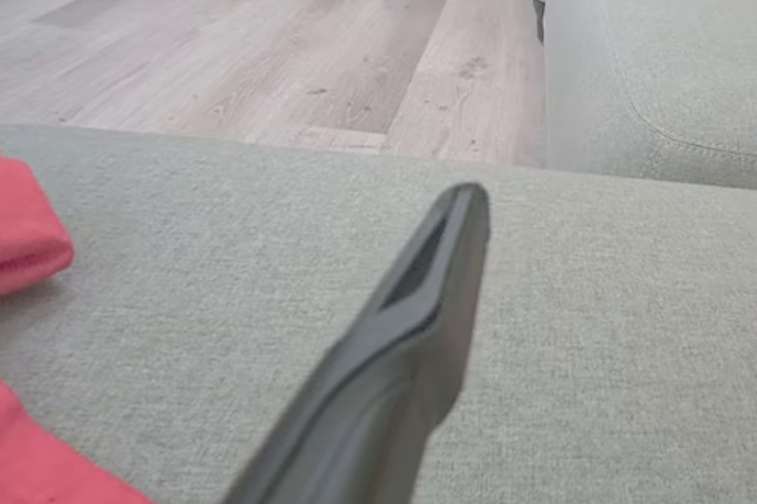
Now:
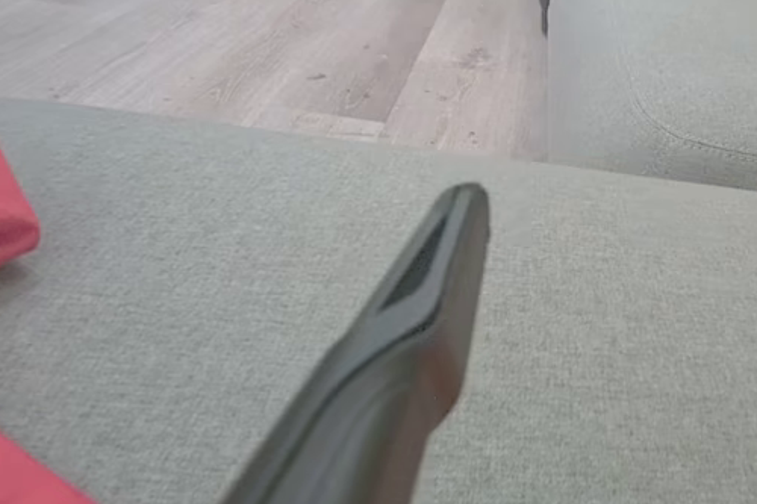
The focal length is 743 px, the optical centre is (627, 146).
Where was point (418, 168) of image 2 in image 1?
[423, 178]
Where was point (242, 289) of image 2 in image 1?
[264, 297]
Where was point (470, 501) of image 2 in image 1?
[484, 483]
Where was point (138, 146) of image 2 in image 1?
[157, 166]
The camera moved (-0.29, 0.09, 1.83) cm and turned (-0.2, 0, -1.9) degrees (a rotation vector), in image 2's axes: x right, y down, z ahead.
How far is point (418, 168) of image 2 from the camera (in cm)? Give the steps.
Same point in image 1: (423, 178)
Lens distortion: small
Corrected for the turn = (423, 178) rotated by (0.2, 0, 1.9) degrees = (422, 169)
Parallax in x = 422 - 418 = 4 px, too small to triangulate
Depth: about 37.9 cm
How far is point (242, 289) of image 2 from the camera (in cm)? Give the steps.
Same point in image 1: (264, 297)
Lens distortion: small
Corrected for the turn = (264, 297) rotated by (0.2, 0, 1.9) degrees = (259, 282)
Parallax in x = 259 - 242 = 17 px
Pixels from centre = 259 - 627 = -368 px
Depth = (focal length * move right - pixels from centre * move ahead) / parallax = (743 * (-0.29) - (-368) * 1.83) / 17 = (-215.47 - (-673.44)) / 17 = 457.97 / 17 = 26.9 cm
